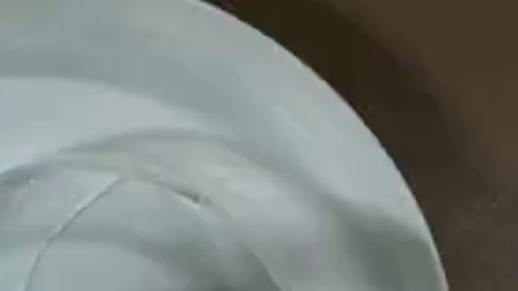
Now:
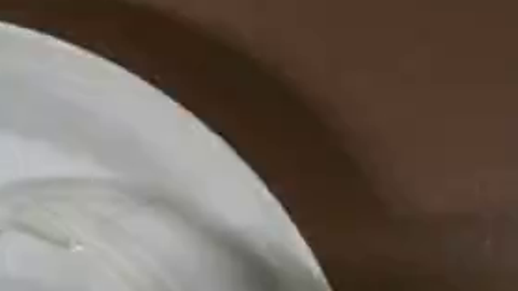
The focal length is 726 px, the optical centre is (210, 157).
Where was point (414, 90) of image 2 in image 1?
[497, 50]
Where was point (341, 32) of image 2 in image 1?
out of view
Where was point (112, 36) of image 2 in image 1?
out of view
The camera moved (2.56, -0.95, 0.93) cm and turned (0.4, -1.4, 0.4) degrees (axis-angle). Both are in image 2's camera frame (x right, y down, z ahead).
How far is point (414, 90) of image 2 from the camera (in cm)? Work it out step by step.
Same point in image 1: (497, 50)
Lens distortion: small
Without the rotation = (497, 50) rotated by (-0.4, 1.4, -0.4) degrees = (517, 52)
Parallax in x = 517 - 414 = 103 px
Pixels from centre = 517 - 210 = 307 px
Depth = (focal length × move right - pixels from centre × move ahead) / parallax = (726 × 2.56 - 307 × 0.93) / 103 = (1858.56 - 285.51) / 103 = 1573.05 / 103 = 15.3 cm
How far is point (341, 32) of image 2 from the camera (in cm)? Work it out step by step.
Same point in image 1: out of view, so can't triangulate
Estimated depth ≈ 15.2 cm
